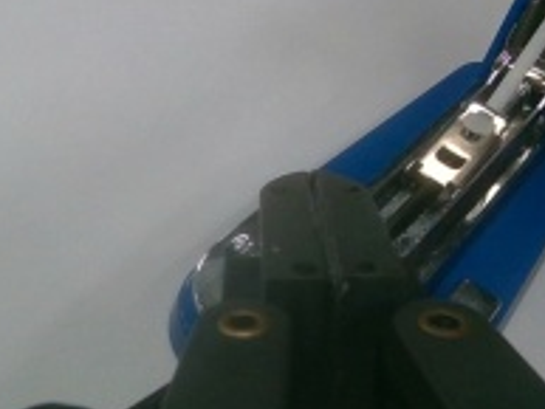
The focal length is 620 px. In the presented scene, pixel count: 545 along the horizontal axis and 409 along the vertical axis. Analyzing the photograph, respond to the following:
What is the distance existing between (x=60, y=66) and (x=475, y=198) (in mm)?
130

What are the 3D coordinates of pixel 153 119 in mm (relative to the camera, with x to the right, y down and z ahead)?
(-35, -25, 178)

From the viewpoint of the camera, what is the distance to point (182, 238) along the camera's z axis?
0.496 ft

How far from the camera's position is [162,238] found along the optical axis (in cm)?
15.0

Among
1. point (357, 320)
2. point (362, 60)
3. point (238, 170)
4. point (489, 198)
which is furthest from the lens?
point (362, 60)

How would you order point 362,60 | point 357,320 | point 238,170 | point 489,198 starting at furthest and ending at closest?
point 362,60
point 238,170
point 489,198
point 357,320

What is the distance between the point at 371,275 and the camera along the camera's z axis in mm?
81

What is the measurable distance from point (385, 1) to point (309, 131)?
0.269ft

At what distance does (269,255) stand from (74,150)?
9.9 centimetres

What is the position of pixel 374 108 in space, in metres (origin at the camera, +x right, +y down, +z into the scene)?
(0.031, -0.030, 0.191)

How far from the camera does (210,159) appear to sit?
0.170 m

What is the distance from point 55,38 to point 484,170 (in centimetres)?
14.1

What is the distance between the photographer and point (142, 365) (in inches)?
5.06

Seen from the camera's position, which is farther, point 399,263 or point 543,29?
point 543,29

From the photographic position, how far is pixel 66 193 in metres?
0.157

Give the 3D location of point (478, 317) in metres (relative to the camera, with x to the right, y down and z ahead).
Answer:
(0.025, 0.013, 0.074)

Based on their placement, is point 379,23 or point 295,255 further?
point 379,23

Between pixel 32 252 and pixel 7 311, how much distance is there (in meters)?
0.016

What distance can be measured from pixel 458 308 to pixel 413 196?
57 millimetres

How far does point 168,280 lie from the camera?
14.3cm

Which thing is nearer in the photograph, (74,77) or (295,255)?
(295,255)

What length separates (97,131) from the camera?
17.3cm

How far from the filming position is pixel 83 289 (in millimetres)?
139
